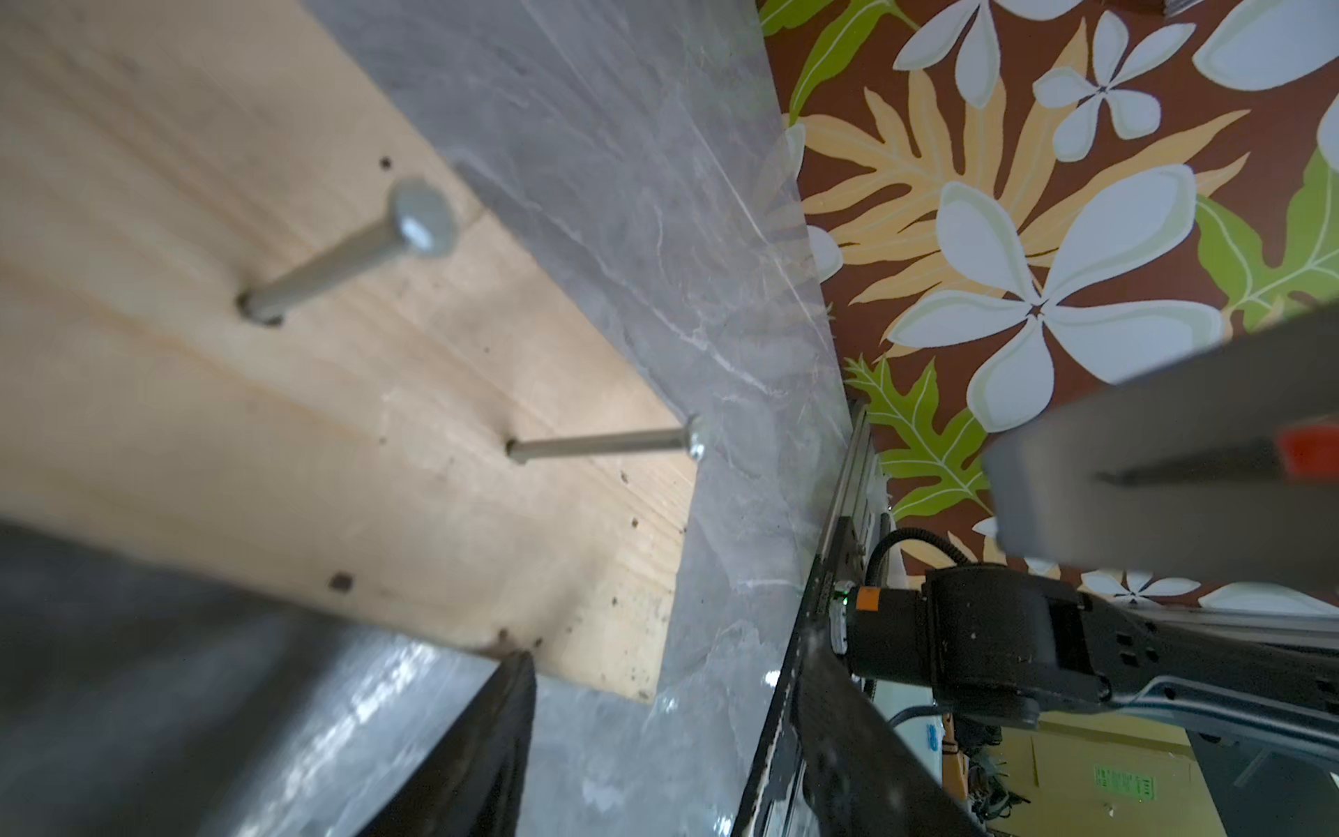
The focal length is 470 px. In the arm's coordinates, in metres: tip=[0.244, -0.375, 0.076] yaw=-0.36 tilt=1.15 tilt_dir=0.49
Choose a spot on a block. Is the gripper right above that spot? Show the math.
Block: pixel (217, 406)
Going straight down, the gripper lands at: (471, 648)
Gap right in the image ≈ -0.068 m
Gap up in the image ≈ 0.045 m
Image right, in the arm's axes = (cos(yaw), sin(yaw)) = (cos(-0.36), sin(-0.36)) = (0.936, -0.352)
Image up, in the arm's axes = (-sin(yaw), cos(yaw)) = (0.352, 0.936)
Move = gap right × image right + gap up × image up = -0.068 × (0.936, -0.352) + 0.045 × (0.352, 0.936) = (-0.048, 0.066) m
Goal = tip + move = (0.244, -0.375) + (-0.048, 0.066) = (0.196, -0.309) m
Distance to move = √((-0.048)² + 0.066²) = 0.082 m
Lined up (within 0.02 m)? 0.082 ≥ 0.02, so no
